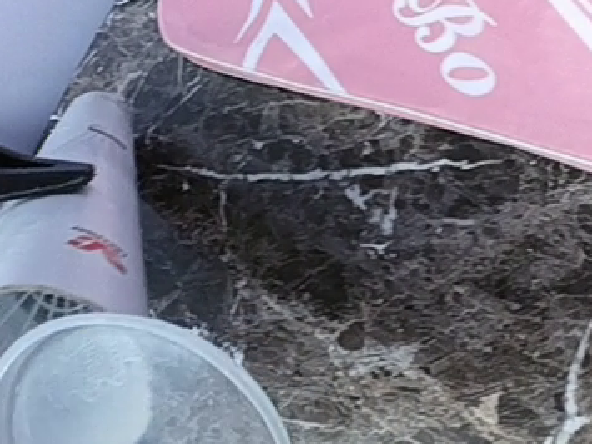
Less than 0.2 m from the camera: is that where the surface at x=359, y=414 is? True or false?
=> False
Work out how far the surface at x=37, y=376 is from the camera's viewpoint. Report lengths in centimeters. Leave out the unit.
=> 10.7
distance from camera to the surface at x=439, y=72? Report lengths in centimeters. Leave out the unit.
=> 31.2
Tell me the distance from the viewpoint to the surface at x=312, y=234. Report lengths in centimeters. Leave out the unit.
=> 34.0
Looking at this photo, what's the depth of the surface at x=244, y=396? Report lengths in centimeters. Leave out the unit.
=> 10.1
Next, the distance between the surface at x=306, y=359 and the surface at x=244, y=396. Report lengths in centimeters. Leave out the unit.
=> 21.5
